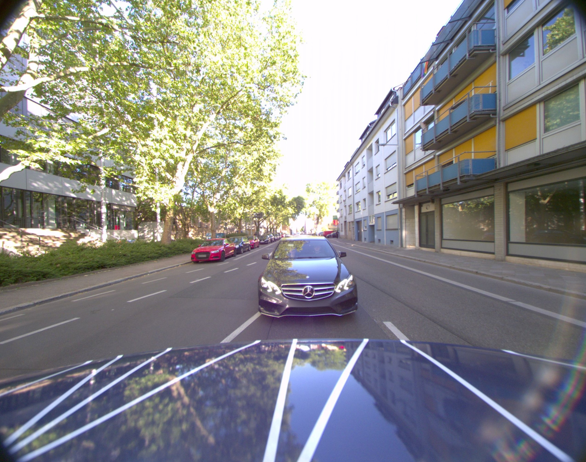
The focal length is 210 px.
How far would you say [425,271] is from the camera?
8727mm

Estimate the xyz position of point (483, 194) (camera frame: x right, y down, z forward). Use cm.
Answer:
(899, -170, 980)

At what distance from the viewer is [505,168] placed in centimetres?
873

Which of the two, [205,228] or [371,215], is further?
[205,228]

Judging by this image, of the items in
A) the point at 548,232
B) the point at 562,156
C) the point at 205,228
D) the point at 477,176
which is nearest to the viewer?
the point at 562,156

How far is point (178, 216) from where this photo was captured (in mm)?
42493

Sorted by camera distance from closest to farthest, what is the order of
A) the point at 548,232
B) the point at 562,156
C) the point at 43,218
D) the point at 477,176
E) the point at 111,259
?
1. the point at 562,156
2. the point at 477,176
3. the point at 111,259
4. the point at 548,232
5. the point at 43,218

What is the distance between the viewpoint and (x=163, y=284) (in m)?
7.67

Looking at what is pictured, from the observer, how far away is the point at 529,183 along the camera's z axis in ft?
25.7

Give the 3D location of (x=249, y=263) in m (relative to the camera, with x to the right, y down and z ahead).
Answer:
(-2.48, 1.87, 11.95)

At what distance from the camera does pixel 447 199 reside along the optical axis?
40.0 feet

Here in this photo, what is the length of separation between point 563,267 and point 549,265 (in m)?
0.42

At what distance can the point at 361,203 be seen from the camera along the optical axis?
28.8m

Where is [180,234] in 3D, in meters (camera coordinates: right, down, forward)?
(-22.86, 0.76, 43.10)

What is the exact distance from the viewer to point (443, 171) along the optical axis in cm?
1028

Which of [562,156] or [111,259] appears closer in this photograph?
[562,156]

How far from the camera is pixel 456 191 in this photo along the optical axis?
1093cm

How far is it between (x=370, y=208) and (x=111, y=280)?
24.2 meters

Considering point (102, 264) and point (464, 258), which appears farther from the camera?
point (464, 258)

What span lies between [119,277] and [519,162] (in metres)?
16.9

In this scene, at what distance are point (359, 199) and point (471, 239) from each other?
703 inches

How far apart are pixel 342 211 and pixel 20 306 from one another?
41717mm

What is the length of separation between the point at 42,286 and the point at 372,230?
26359 mm
